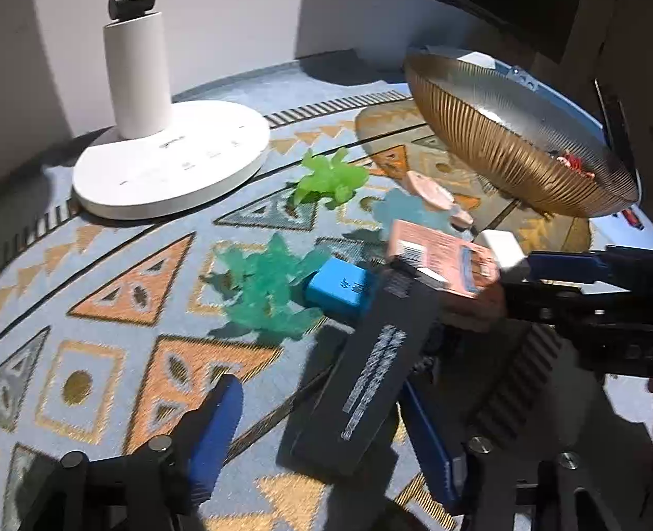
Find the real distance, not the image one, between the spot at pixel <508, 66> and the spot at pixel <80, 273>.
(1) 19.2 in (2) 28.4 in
(2) 28.4 in
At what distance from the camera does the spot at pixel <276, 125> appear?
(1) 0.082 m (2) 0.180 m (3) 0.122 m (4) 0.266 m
(4) 0.266 m
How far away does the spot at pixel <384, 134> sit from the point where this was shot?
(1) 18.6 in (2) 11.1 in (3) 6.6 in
(2) 11.1 in
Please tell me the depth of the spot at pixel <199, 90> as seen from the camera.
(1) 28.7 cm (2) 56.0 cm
(1) 28.7 cm
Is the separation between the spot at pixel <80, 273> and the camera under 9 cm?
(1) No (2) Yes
(1) No
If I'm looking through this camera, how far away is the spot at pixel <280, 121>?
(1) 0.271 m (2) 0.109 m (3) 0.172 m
(1) 0.271 m
